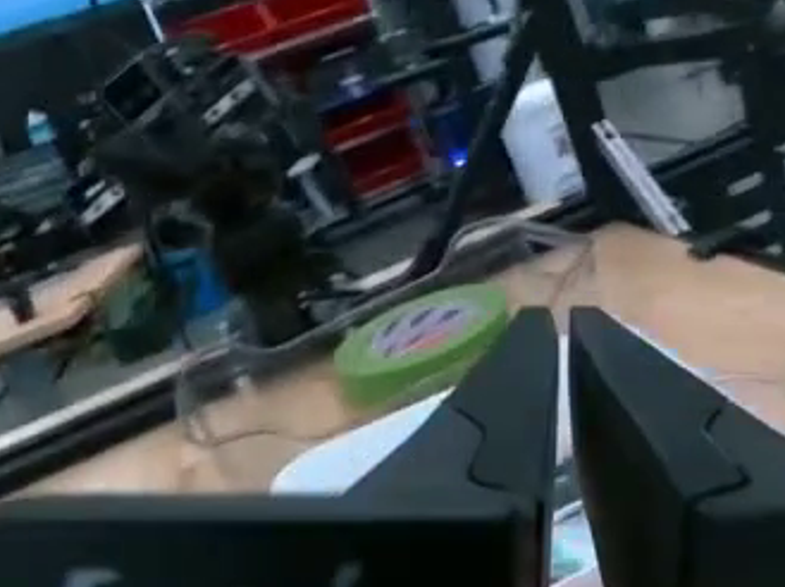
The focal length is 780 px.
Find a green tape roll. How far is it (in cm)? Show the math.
Position in the image: (421, 344)
Opposite edges: (340, 379), (506, 312)
Span in the image = √((506 − 340)² + (379 − 312)²) = 179 px
Real span ≈ 11.6 cm
Depth = focal length × real span ÷ span in the image = 780 × 11.6 ÷ 179 = 50.5 cm
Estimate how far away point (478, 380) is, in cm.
8.0
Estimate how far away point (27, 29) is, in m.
4.746
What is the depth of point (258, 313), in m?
0.749
